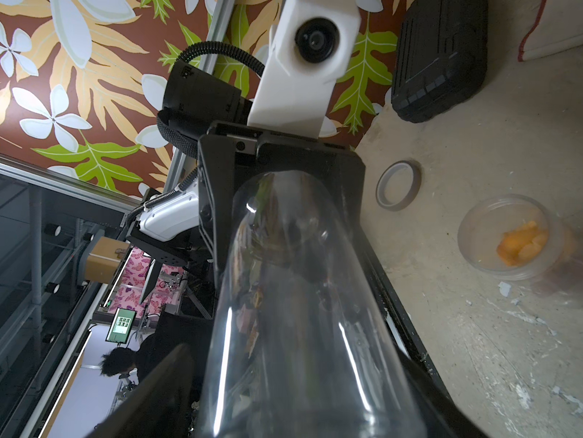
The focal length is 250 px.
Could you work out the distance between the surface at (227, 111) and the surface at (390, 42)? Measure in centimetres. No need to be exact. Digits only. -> 54
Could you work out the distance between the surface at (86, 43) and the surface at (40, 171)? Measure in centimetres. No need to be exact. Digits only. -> 33
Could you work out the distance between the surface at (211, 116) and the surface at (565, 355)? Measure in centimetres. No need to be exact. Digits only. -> 39
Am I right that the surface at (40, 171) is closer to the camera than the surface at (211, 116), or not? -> No
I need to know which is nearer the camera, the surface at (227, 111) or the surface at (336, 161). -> surface at (336, 161)
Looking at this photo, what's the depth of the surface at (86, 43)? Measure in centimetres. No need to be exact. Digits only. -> 48
